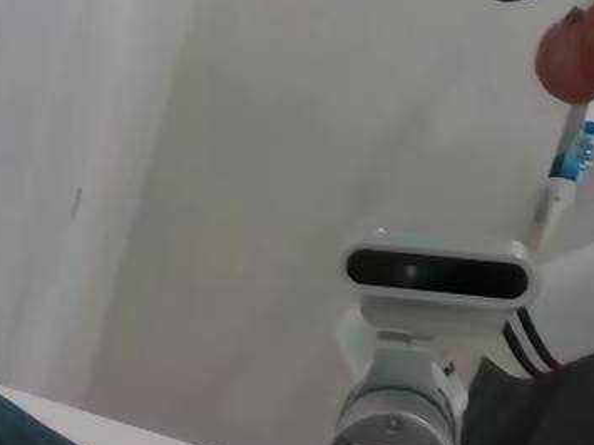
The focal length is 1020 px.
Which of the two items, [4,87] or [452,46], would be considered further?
[452,46]

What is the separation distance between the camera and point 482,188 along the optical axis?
1905 mm

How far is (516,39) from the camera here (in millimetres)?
1872

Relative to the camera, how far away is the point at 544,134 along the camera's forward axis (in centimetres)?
189.6

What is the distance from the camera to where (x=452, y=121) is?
6.195ft

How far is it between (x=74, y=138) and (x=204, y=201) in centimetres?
54.8

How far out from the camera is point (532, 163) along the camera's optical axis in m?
1.901

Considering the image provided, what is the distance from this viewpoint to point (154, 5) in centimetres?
154.7

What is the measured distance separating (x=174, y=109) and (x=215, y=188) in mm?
161

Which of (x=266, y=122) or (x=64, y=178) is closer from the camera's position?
(x=64, y=178)

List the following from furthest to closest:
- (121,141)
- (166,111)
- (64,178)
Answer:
(166,111), (121,141), (64,178)

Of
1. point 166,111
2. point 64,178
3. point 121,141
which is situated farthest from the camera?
point 166,111

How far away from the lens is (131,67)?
4.988 ft

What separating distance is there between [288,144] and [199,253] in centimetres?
26.0

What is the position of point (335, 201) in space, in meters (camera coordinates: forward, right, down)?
(1.896, 0.072, -0.039)

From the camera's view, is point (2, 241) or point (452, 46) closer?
point (2, 241)

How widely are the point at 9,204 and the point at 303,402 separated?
898 mm

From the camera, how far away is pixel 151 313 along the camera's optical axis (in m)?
1.888

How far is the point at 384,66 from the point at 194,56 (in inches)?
13.56

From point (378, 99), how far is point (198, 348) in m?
0.573

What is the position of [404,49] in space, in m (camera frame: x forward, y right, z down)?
(1.866, 0.195, -0.316)

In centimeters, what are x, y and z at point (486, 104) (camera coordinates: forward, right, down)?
(188.6, 34.7, -21.7)

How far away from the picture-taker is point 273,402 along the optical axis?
1927 millimetres
